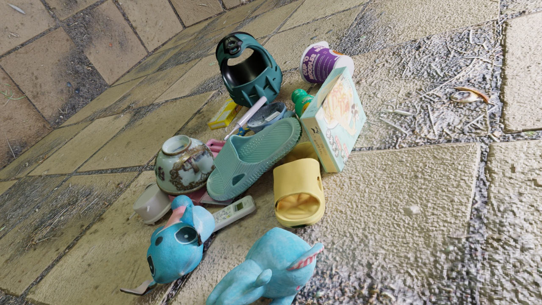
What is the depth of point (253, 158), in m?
0.814
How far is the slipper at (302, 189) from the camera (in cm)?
78.7
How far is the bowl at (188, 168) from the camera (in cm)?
94.9
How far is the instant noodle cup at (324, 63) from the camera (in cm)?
112.7
